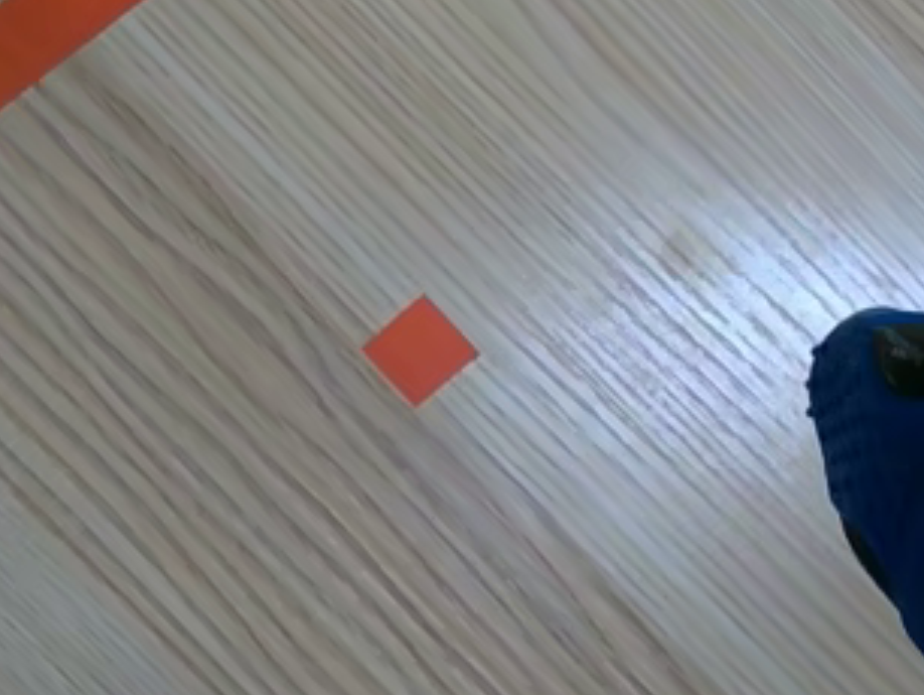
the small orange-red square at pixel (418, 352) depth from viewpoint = 27.6 centimetres
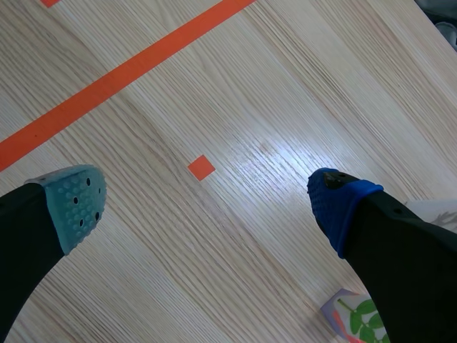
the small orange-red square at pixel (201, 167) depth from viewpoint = 27.2 centimetres
